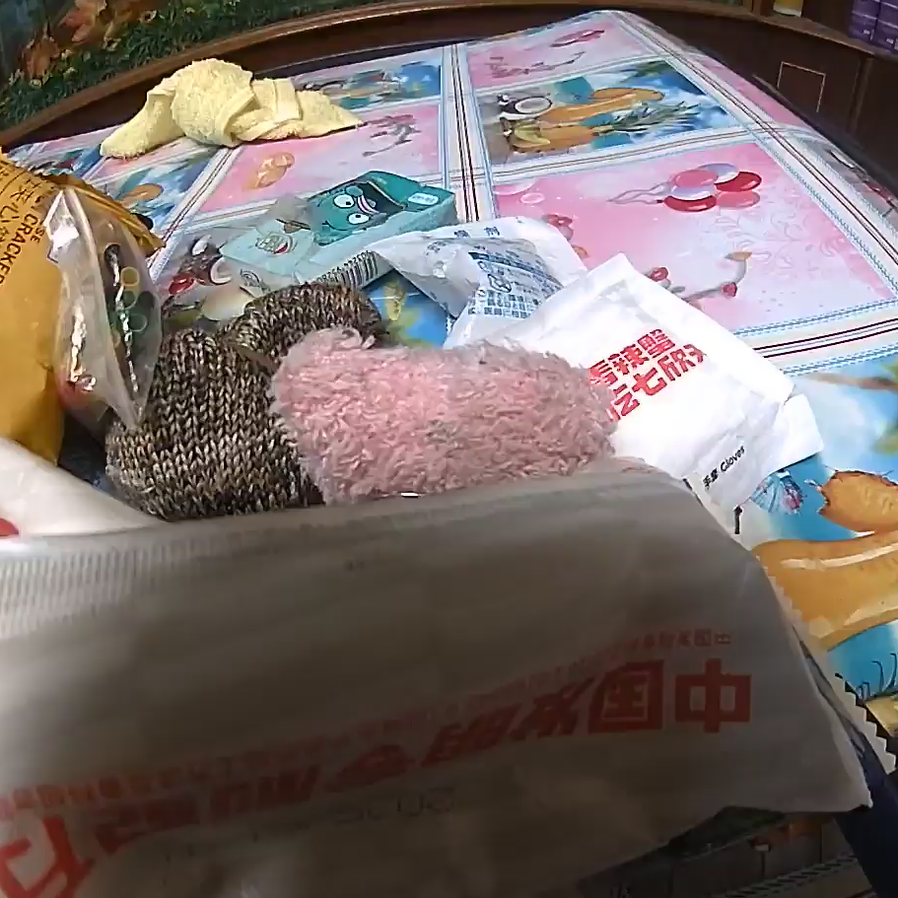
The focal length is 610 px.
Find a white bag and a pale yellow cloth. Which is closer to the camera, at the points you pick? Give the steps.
White bag: at (703, 408), depth: about 13.8 cm
Pale yellow cloth: at (210, 101), depth: about 28.7 cm
Comparison: 13.8 < 28.7
Closer: white bag
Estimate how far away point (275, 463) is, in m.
0.11
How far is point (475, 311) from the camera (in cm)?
14.6
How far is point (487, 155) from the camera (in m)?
0.27
